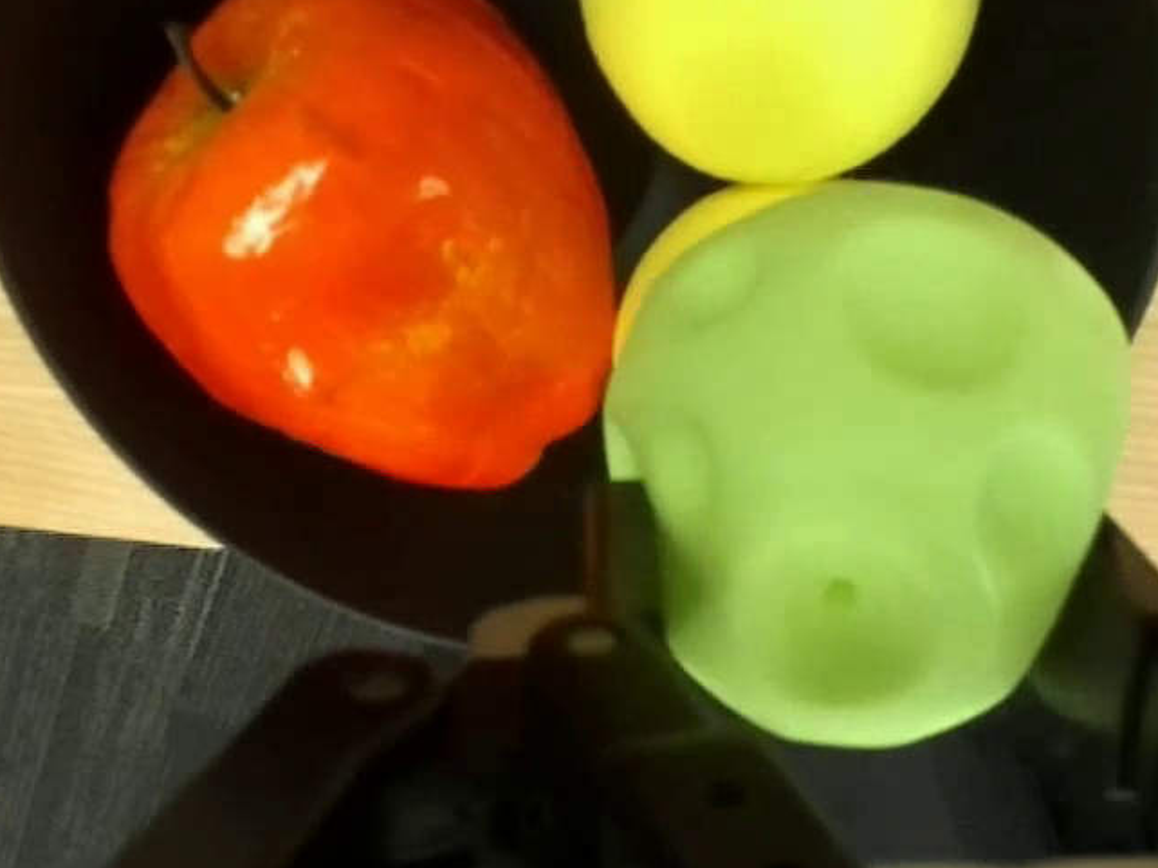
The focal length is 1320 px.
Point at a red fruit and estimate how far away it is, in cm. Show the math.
Position in the image: (363, 217)
Edge pixels: (191, 41), (577, 426)
Size in the image = sqrt((577 - 191)^2 + (426 - 41)^2) = 545 px
Real size: about 8.1 cm
Distance from the camera = focal length * real size / size in the image = 1320 * 8.1 / 545 = 19.6 cm
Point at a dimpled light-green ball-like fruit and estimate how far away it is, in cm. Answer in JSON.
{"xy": [868, 388], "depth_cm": 13.7}
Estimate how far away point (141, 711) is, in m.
1.350
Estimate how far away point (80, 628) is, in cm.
129.5
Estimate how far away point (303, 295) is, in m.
0.184
